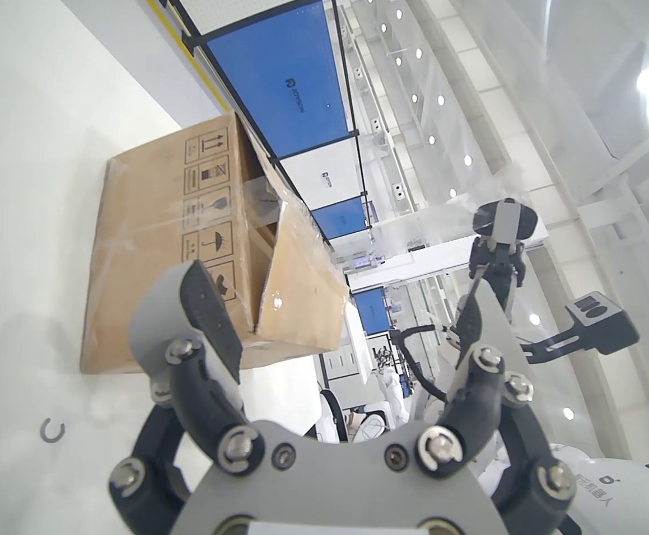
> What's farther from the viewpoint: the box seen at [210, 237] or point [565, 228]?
Point [565, 228].
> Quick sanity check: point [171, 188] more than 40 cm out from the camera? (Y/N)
N.
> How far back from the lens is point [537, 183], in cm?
454.7 cm.
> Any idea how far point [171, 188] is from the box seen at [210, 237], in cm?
8.0 cm.
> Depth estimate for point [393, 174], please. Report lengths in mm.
6439 mm.
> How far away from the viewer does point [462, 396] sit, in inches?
2.6 in.
